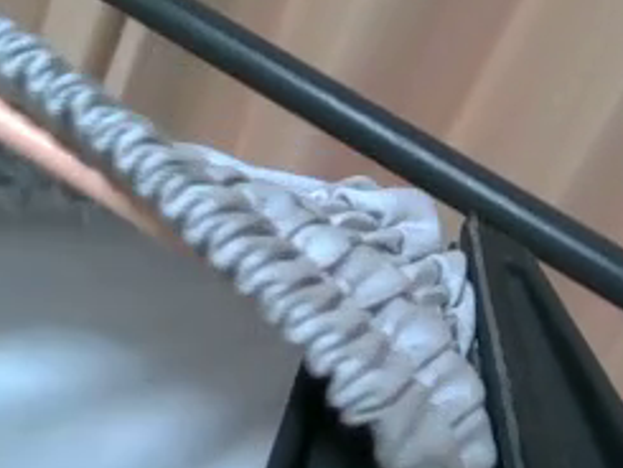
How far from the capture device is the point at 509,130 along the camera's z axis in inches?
22.36

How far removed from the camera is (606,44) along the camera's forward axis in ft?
1.715

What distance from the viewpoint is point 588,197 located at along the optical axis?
562 millimetres

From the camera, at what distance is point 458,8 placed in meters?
0.548

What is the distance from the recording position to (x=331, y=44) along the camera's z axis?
0.580 m

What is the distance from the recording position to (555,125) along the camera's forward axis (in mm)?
555

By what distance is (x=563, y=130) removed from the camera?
1.818 feet
